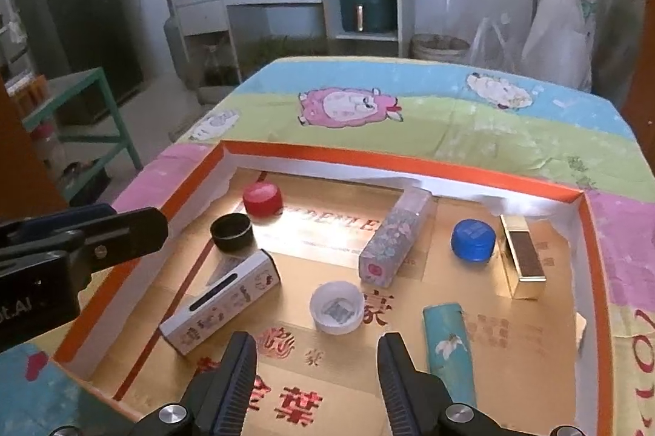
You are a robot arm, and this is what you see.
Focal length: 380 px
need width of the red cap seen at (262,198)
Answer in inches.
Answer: About 1.2 in.
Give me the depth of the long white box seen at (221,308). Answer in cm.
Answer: I'd estimate 20.8 cm.
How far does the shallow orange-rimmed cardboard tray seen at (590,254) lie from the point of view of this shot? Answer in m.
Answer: It's roughly 0.194 m from the lens.
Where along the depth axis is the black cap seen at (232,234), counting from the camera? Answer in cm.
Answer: 25.7 cm or so.
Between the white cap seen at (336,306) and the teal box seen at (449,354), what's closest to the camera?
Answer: The nearer one is the teal box.
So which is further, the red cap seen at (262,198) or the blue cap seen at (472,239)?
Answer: the red cap
